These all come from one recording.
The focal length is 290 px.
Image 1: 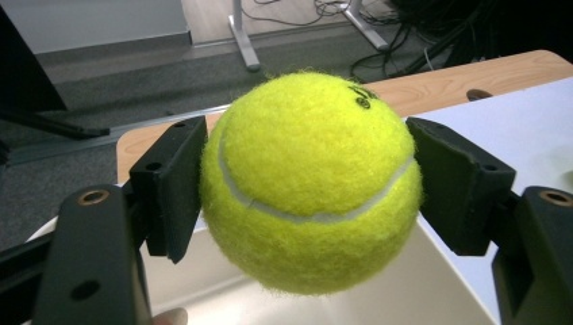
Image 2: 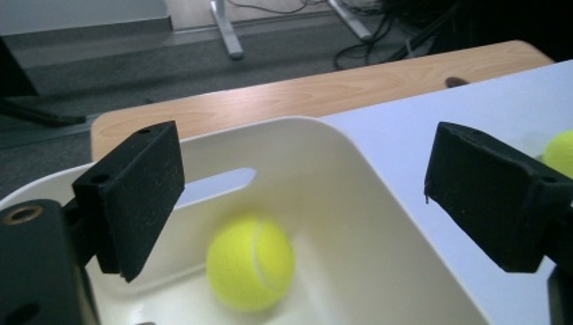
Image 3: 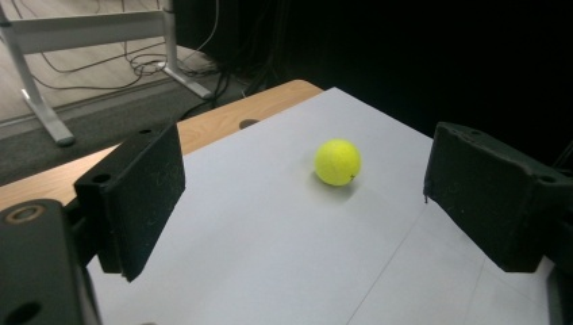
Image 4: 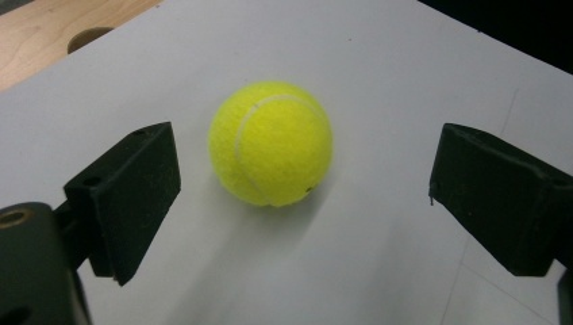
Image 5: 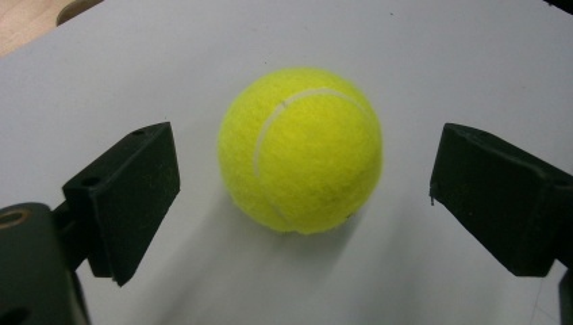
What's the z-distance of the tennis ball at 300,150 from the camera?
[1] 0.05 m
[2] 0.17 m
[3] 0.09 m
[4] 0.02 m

3

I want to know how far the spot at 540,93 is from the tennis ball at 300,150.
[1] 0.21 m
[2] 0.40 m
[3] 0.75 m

1

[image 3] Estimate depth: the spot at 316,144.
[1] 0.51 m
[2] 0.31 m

1

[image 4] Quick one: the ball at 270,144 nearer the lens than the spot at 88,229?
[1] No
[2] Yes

1

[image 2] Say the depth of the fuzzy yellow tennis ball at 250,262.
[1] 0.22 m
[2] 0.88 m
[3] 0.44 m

1

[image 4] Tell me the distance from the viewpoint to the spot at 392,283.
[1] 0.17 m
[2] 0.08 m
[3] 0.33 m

1

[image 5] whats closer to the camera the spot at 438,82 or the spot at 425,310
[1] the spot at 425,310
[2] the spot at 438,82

1

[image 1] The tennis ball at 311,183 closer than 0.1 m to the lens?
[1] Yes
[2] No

1

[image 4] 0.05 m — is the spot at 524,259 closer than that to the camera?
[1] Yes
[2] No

2

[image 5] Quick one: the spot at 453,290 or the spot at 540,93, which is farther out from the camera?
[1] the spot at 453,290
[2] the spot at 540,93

2

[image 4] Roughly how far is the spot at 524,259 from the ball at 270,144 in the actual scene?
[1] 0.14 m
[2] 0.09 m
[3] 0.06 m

2

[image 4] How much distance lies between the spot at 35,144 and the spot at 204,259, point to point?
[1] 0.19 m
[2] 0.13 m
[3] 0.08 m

2

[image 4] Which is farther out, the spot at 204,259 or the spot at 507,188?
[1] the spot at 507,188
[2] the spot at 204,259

2

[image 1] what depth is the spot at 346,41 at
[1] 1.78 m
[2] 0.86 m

1

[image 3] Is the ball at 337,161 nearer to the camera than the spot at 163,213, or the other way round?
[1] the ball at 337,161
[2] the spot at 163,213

2

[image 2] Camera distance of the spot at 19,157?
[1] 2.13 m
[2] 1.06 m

2

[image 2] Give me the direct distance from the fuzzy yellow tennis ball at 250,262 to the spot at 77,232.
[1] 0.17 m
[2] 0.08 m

1

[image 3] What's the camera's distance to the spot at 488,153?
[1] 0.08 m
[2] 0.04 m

1

